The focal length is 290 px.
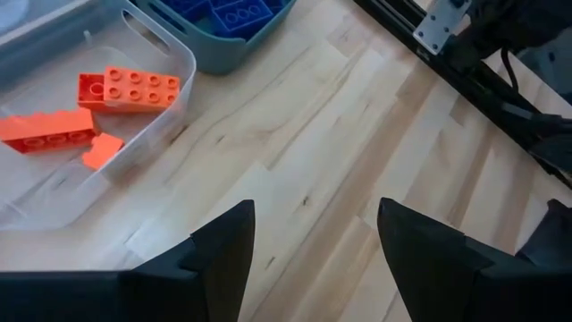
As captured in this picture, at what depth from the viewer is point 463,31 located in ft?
1.41

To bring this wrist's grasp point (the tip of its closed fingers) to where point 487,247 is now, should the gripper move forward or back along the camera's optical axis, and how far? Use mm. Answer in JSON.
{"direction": "back", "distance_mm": 43}

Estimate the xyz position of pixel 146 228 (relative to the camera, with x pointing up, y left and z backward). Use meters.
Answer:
(-0.061, 0.136, -0.275)

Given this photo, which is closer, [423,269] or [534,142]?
[423,269]

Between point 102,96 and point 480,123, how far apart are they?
1.744 feet

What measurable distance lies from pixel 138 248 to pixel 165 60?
7.86 inches

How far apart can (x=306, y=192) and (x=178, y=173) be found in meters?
0.14

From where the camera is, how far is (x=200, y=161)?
0.31 metres

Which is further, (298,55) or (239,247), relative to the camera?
(298,55)

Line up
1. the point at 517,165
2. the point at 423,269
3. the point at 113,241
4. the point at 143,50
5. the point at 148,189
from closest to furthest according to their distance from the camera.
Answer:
1. the point at 423,269
2. the point at 113,241
3. the point at 148,189
4. the point at 143,50
5. the point at 517,165

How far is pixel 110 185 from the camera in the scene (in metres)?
0.28

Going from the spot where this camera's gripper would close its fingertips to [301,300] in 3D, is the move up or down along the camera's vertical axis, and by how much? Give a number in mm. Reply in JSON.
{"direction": "down", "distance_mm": 121}

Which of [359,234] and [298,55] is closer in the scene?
[359,234]

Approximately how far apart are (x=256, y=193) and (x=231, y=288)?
241 mm

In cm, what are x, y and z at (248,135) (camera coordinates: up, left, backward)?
(3.4, 4.7, -33.8)

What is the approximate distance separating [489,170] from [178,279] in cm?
51.3

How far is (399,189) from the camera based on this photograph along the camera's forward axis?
0.38 meters

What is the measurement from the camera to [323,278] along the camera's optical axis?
0.31 metres

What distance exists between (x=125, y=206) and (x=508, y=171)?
0.54 metres

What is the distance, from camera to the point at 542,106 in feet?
1.76

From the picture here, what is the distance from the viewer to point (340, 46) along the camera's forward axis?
43.2cm

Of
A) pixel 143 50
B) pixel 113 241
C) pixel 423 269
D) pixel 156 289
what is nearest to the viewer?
pixel 156 289

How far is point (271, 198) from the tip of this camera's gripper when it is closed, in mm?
216

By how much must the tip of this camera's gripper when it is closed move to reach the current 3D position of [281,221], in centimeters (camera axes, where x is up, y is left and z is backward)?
(-4.3, 1.7, -20.8)

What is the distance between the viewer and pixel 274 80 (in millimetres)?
375

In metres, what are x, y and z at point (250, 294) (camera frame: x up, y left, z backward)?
(-0.129, 0.037, -0.285)

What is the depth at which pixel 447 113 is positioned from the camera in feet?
1.49
